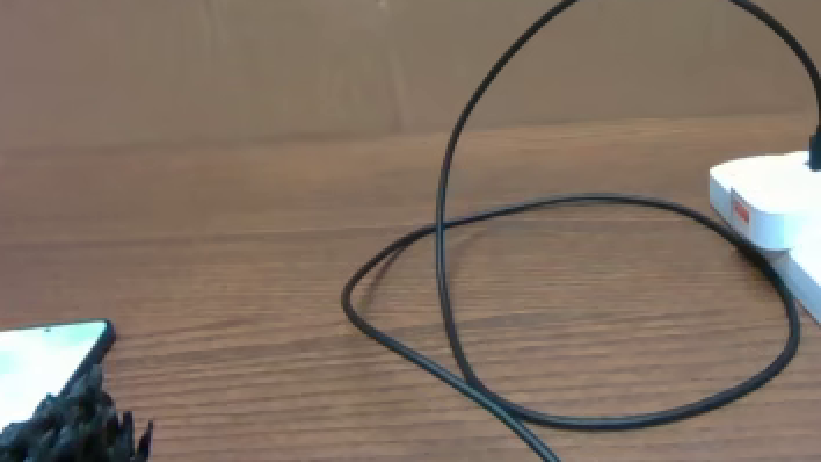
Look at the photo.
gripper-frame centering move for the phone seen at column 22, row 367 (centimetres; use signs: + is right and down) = (-26.5, 19.5)
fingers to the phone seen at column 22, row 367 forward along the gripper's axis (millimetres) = 240
